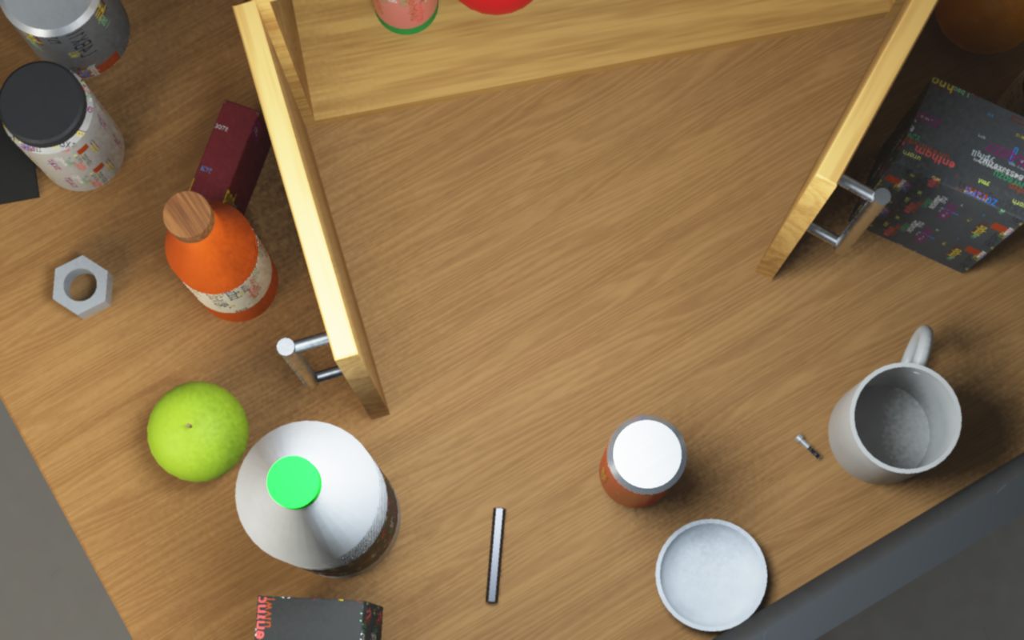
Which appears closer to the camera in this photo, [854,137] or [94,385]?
[854,137]

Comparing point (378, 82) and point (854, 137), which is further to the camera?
point (378, 82)

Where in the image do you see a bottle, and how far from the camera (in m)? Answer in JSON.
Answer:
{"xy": [318, 500], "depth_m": 1.147}

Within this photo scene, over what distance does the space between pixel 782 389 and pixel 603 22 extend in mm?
305

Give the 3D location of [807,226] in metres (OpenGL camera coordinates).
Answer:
(0.191, 0.061, -1.276)

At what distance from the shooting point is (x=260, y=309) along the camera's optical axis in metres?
1.45

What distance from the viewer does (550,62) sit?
4.842 feet

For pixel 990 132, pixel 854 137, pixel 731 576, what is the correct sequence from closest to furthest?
1. pixel 854 137
2. pixel 990 132
3. pixel 731 576

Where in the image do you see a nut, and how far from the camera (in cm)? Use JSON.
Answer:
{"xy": [67, 278], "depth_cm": 145.0}

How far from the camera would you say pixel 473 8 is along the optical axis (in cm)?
144.5

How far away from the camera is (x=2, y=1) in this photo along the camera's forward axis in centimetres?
138.7

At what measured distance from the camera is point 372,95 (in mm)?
1472

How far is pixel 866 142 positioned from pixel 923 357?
0.639 ft

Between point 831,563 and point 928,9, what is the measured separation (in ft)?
1.44

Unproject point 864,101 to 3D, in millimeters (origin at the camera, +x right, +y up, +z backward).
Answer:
(209, 130, -1172)

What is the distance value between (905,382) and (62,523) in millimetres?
1190

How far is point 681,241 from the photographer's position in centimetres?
146.9

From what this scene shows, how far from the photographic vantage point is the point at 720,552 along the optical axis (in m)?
1.43

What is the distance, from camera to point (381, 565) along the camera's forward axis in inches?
56.30
